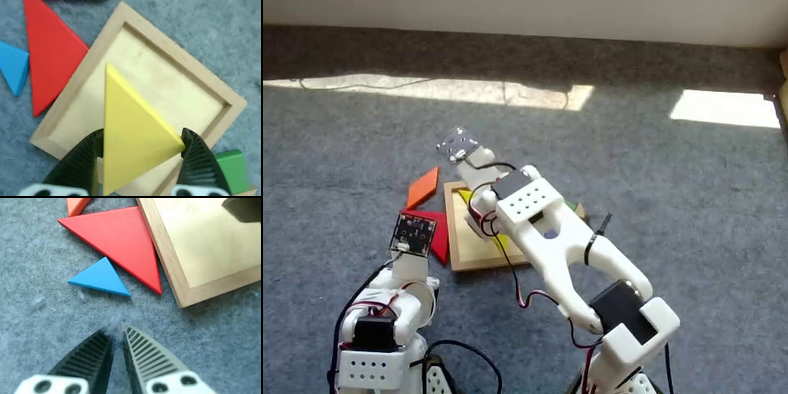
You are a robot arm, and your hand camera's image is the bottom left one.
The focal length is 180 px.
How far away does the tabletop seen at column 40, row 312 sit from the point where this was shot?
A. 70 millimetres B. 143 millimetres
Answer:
B. 143 millimetres
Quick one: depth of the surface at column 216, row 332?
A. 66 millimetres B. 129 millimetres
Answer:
B. 129 millimetres
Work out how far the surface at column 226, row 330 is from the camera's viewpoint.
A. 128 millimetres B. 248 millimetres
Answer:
A. 128 millimetres
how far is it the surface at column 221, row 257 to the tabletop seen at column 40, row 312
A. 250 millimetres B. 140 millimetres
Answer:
B. 140 millimetres
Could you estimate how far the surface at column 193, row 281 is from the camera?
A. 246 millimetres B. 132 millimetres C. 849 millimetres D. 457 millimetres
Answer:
B. 132 millimetres
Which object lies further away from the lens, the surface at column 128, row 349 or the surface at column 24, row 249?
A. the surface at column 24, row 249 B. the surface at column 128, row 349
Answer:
A. the surface at column 24, row 249
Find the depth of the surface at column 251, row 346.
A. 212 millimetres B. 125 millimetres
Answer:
B. 125 millimetres
